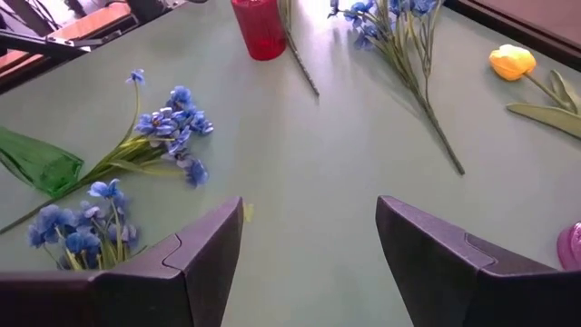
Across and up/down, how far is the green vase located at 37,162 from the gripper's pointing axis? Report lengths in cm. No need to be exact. 31 left; 7 down
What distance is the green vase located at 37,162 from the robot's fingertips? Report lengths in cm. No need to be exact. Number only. 39
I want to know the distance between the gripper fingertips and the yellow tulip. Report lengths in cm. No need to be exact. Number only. 35
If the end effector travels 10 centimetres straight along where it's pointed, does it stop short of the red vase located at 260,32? yes
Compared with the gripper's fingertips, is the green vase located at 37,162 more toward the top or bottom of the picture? top
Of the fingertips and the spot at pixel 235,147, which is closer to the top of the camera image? the spot at pixel 235,147
